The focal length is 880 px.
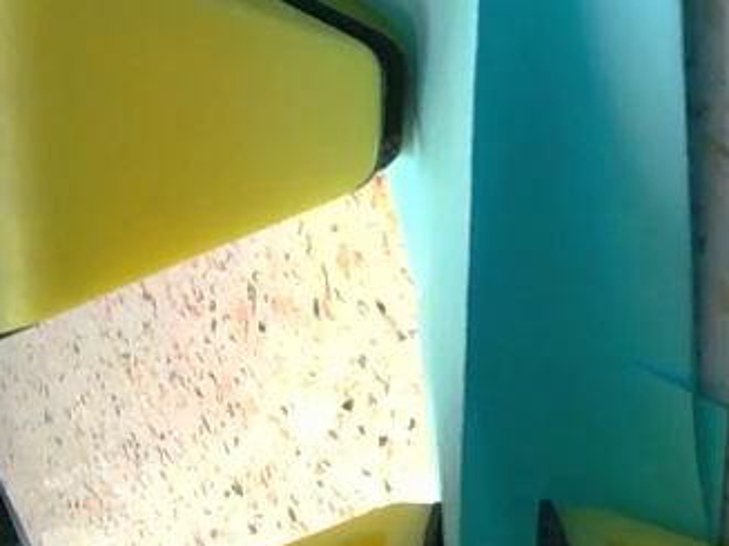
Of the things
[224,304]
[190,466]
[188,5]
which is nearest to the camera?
[188,5]

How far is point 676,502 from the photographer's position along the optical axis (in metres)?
0.082

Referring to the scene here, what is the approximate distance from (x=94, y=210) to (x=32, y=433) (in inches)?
9.65

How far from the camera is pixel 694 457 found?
80 mm

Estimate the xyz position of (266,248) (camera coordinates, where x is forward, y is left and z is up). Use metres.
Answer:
(0.147, 0.016, 0.004)

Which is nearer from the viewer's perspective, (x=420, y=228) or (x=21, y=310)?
(x=21, y=310)

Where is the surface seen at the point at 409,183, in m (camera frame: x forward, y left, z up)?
(0.108, -0.006, 0.011)

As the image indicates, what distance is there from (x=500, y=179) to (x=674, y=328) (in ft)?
0.077

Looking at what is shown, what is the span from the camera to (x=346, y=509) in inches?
5.48

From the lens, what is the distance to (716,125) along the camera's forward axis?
0.073 metres

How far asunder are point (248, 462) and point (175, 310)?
0.120ft

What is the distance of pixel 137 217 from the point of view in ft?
0.257

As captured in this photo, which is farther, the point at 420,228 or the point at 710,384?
the point at 420,228

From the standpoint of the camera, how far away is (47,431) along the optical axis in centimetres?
28.3

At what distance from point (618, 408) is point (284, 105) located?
0.144 feet

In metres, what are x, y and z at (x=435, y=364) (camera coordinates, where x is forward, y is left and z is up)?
(0.105, -0.009, -0.011)

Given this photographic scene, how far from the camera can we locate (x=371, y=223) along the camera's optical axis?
0.120 m

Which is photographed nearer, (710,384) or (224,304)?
(710,384)

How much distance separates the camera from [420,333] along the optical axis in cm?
11.4

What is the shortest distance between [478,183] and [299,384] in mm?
65

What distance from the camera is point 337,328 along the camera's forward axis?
13.2 cm

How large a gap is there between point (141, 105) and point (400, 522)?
0.044 metres

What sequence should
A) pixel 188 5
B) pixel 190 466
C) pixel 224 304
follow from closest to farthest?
pixel 188 5
pixel 224 304
pixel 190 466
